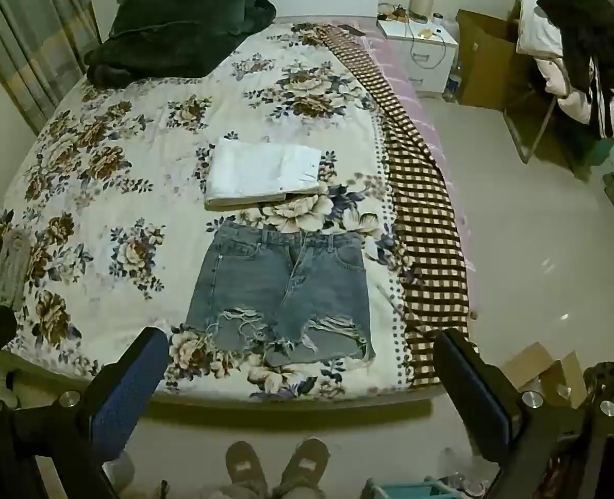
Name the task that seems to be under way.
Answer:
Folding clothes on a bed
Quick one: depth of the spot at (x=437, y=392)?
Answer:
73.3 centimeters
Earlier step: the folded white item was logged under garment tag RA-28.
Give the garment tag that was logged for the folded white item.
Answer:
The folded white item was logged under garment tag RA-28.
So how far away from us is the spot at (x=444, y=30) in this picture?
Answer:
160.2 centimeters
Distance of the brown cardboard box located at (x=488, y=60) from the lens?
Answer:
154.8 centimeters
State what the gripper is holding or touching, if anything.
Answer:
The gripper isn't holding anything; its jaws are open and empty.
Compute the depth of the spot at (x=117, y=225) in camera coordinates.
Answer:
89.6 centimeters
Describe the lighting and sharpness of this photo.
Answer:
The room is dimly lit with a slightly greenish tint, and the image is a little soft but clear enough to make out the main objects.
